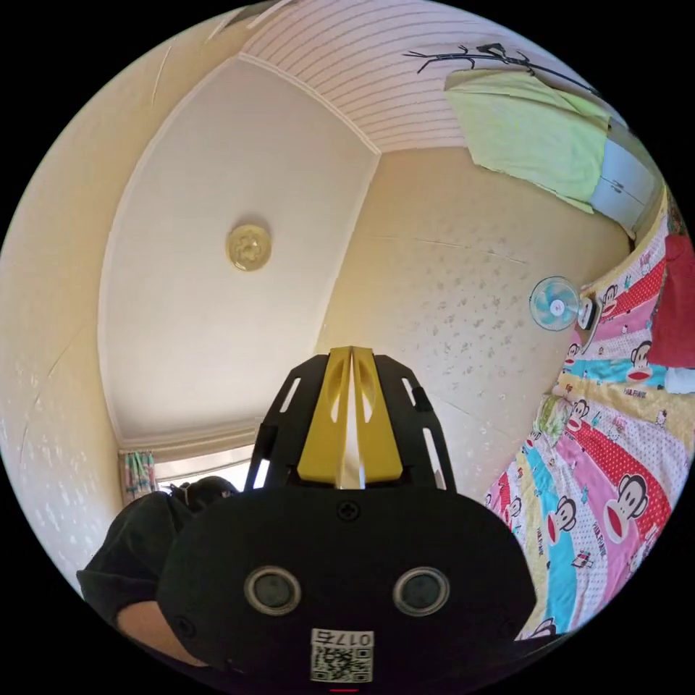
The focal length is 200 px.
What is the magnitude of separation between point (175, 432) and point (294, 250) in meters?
2.35

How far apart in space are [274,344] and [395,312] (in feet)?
4.43

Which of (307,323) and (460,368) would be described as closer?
(460,368)

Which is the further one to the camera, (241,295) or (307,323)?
(307,323)

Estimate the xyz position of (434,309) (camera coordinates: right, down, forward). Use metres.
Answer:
(0.754, -0.383, 1.607)

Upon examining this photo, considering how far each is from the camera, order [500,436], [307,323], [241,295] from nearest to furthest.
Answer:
[500,436]
[241,295]
[307,323]

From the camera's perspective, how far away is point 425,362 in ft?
5.55

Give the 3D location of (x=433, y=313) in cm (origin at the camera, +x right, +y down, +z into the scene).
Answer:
(74.4, -34.7, 161.8)

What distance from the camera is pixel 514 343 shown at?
1177 mm

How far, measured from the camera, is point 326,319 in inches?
100.14

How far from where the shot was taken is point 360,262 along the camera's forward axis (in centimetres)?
211.5

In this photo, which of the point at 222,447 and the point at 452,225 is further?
the point at 222,447

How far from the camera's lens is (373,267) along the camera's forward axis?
79.12 inches

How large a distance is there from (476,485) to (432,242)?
216.8 cm

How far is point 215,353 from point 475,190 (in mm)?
2821

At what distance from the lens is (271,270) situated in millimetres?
1794

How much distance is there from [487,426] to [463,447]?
28.0 centimetres

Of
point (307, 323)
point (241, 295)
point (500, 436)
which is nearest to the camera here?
point (500, 436)

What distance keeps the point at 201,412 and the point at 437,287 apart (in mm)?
2673

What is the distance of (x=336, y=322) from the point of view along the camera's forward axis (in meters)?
2.42

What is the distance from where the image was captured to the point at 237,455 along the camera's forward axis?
1997mm

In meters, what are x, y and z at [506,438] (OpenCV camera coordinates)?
(1.240, 0.647, 1.200)

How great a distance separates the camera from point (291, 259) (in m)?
1.87
